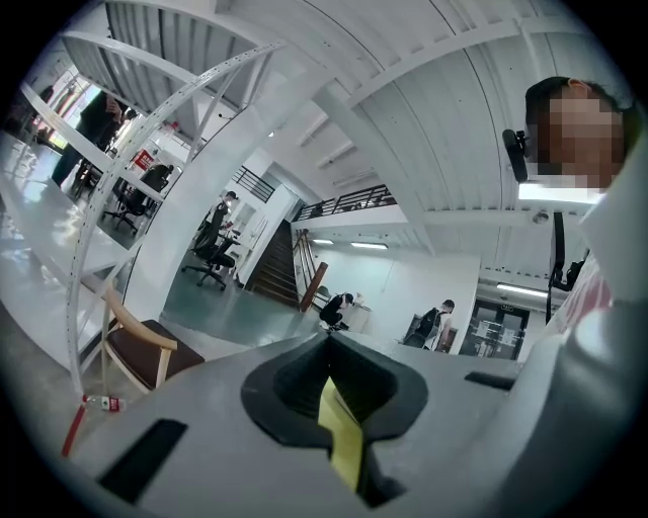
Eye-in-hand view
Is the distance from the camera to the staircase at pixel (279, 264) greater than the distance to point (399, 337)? Yes.
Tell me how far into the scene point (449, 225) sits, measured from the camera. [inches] 80.7 inches.
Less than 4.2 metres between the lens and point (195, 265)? Yes.
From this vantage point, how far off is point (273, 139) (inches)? Roughly 230.0 inches from the viewpoint.
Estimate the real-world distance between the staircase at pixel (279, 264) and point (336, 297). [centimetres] Close to 189.2 centimetres.
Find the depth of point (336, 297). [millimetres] The depth is 3110 millimetres.
